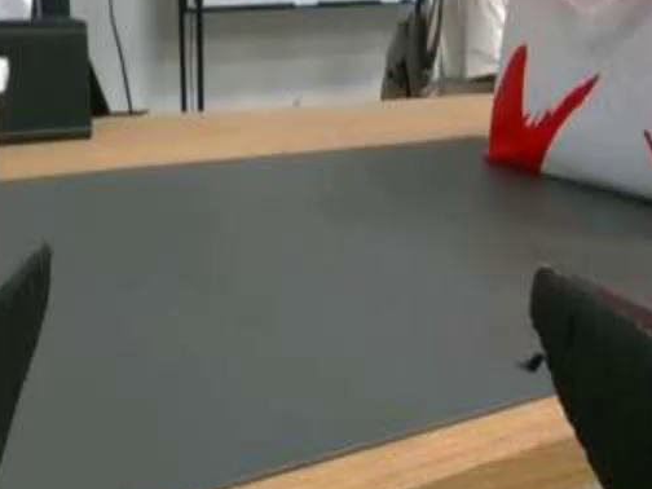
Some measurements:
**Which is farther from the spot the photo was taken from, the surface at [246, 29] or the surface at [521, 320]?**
the surface at [246, 29]

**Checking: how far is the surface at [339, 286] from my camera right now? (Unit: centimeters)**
approximately 37.0cm

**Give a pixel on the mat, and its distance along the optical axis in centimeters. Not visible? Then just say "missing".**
[291, 260], 40.0cm

